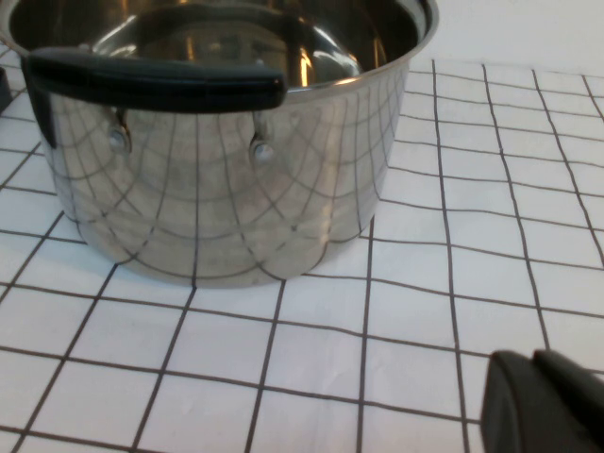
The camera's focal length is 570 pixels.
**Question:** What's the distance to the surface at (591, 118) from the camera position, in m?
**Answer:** 0.471

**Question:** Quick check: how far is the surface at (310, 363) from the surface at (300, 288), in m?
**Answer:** 0.049

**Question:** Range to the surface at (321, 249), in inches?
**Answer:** 12.7

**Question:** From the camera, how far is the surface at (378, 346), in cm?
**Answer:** 29.5

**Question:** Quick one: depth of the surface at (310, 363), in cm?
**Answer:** 28.4

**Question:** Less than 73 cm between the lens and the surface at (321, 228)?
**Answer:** yes

